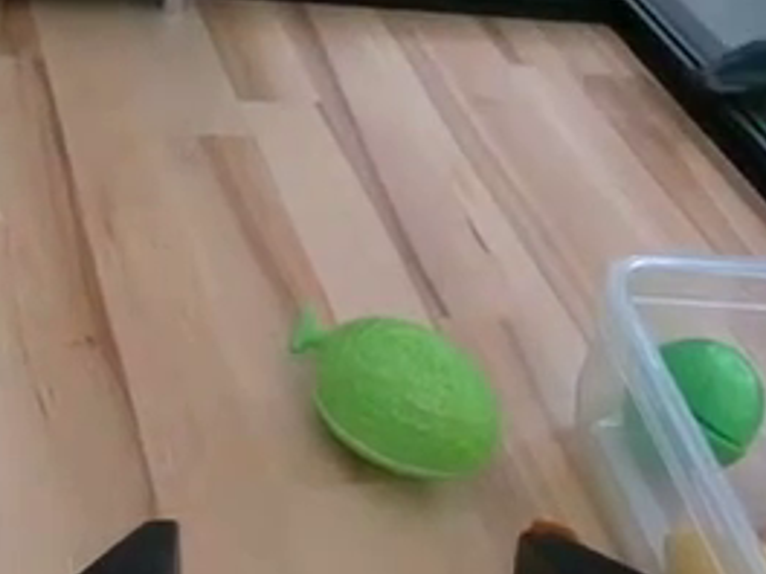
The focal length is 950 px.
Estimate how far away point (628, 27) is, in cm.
62.1
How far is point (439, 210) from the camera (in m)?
0.454
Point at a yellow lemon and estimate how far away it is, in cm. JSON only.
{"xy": [686, 560], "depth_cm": 30.4}
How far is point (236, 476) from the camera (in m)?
0.326
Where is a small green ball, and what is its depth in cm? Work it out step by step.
Position in the image: (712, 372)
Edges: (696, 341), (751, 443)
Size in pixels = sqrt((751 - 696)^2 + (443 - 341)^2) = 116 px
True size ≈ 4.2 cm
Depth = focal length * true size / size in pixels = 950 * 4.2 / 116 = 34.4 cm
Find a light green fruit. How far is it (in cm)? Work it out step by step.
Position in the image: (404, 387)
Edges: (314, 392), (496, 404)
Size in pixels = sqrt((496 - 314)^2 + (404 - 392)^2) = 182 px
True size ≈ 6.3 cm
Depth = focal length * true size / size in pixels = 950 * 6.3 / 182 = 32.9 cm
